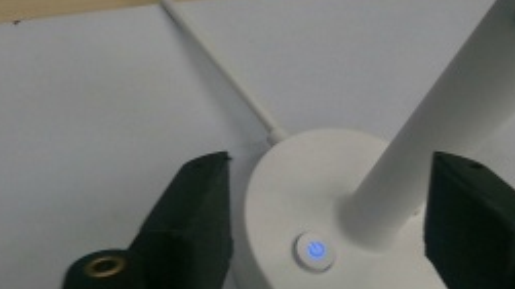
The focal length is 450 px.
the round button seen at column 314, row 253 width, estimated: 0.6 inches.
